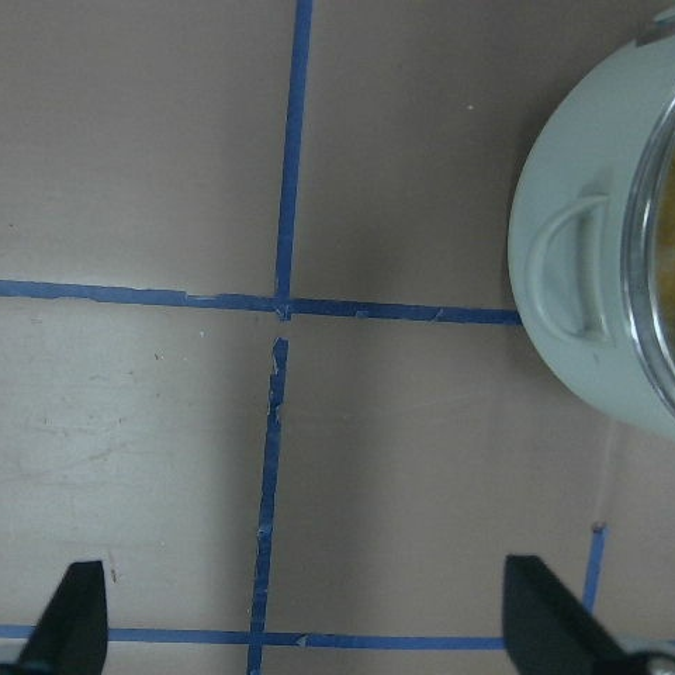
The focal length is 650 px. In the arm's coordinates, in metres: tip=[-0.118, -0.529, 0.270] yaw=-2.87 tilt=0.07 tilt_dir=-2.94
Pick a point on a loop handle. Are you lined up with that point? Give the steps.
Loop handle: at (582, 269)
Where the gripper would land: (242, 378)
Error right in the picture ≈ 0.159 m
Error up in the picture ≈ 0.069 m
Picture right, in the arm's axes = (cos(yaw), sin(yaw)) = (cos(-2.87), sin(-2.87)) = (-0.963, -0.268)
Picture up, in the arm's axes = (-sin(yaw), cos(yaw)) = (0.268, -0.963)
Move = error right · picture right + error up · picture up = 0.159 · (-0.963, -0.268) + 0.069 · (0.268, -0.963) = (-0.135, -0.109) m
Goal = tip + move = (-0.118, -0.529) + (-0.135, -0.109) = (-0.253, -0.638) m
Length of the move = √((-0.135)² + (-0.109)²) = 0.174 m
Lined up (within 0.02 m)? 0.174 ≥ 0.02, so no
